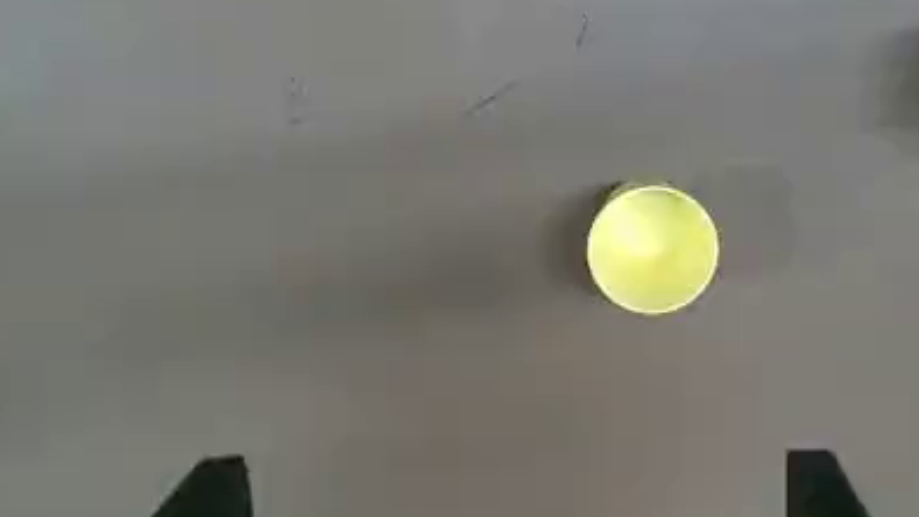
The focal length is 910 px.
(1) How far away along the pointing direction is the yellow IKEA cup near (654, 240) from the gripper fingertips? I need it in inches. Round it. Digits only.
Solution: 15
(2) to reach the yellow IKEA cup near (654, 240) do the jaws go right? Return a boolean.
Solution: True
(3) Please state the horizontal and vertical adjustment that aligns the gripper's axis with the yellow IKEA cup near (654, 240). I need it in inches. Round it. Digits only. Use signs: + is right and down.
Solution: [2, 2]
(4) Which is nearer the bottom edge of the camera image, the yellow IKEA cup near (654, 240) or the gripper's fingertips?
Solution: The gripper's fingertips
